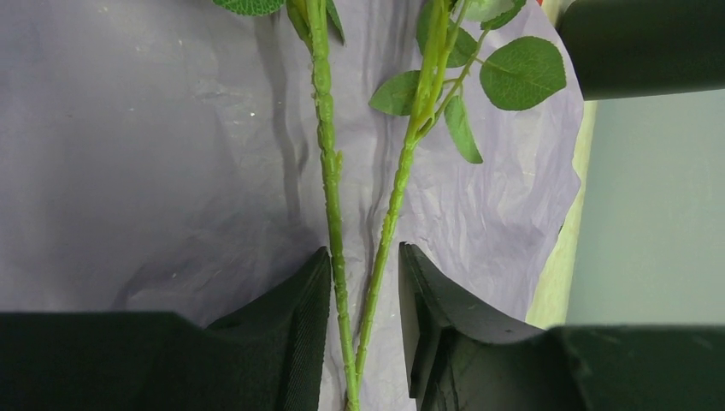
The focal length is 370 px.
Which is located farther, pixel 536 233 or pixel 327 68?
pixel 536 233

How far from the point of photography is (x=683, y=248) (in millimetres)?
616

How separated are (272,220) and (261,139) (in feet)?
0.087

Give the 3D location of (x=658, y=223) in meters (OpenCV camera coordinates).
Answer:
(0.501, 0.030, 0.631)

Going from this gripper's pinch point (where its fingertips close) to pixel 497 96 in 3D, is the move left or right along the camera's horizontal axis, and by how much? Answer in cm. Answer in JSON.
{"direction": "right", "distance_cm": 5.6}

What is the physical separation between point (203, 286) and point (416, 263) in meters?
0.064

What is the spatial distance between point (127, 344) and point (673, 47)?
1.374 ft

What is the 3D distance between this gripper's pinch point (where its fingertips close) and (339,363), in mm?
55

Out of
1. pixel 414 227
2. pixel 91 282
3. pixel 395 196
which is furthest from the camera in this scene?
pixel 414 227

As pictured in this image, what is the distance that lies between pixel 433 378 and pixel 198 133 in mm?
83

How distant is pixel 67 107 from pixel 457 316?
89mm

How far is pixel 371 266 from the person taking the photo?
0.557 feet

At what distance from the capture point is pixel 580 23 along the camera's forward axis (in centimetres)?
34.4

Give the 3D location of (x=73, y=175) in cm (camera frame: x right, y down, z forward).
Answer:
(-6.1, -0.6, 7.5)

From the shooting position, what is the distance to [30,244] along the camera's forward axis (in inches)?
2.76

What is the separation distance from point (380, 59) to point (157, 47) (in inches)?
3.69

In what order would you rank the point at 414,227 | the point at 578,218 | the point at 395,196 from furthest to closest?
the point at 578,218 > the point at 414,227 > the point at 395,196

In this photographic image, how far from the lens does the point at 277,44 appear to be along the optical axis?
11.6 centimetres

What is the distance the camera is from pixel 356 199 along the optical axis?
0.156 metres

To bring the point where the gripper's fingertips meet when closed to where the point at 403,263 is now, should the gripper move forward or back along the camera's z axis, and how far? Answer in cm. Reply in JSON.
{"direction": "back", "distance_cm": 2.5}

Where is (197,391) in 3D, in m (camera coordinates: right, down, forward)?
(-0.017, 0.019, 0.037)

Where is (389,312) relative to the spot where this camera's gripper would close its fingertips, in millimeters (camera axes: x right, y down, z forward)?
(11, 35, 39)

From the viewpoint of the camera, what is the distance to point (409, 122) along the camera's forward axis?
0.160m

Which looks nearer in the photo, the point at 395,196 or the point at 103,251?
the point at 103,251

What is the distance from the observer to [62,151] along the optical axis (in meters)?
0.073

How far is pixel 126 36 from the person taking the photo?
80 mm

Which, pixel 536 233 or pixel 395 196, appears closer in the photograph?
pixel 395 196
